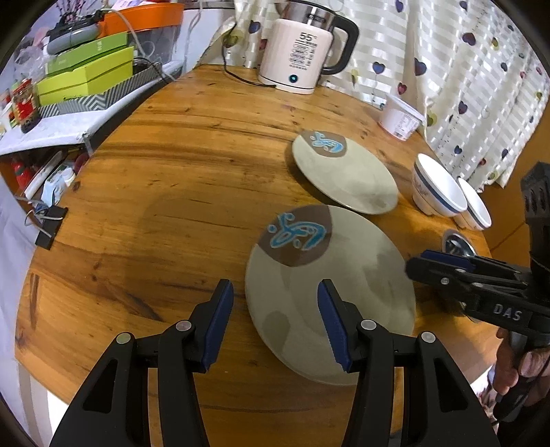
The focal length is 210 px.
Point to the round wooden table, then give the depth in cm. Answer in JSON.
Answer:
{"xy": [171, 192], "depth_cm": 18.4}

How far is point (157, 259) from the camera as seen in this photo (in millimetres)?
147

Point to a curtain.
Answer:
(463, 86)

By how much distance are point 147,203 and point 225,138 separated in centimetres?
13.4

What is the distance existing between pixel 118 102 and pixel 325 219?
1.436 ft

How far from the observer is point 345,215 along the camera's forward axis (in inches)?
7.44

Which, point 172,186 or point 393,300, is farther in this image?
point 172,186

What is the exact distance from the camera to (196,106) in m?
0.286

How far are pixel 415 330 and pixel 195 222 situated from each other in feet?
0.777

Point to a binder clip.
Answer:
(51, 226)

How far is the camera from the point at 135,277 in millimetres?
134

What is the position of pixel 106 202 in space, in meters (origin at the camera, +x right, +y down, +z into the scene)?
(-0.165, -0.028, 0.160)

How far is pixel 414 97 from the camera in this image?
1.630 feet

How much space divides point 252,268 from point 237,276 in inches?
0.97

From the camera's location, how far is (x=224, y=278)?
0.154m

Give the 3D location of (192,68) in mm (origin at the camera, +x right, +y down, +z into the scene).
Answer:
(-220, -442, 419)

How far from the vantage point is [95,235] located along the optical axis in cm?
14.0

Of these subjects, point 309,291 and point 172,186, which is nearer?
point 309,291

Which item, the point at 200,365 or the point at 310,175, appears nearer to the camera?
the point at 200,365

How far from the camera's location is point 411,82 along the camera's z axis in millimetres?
471
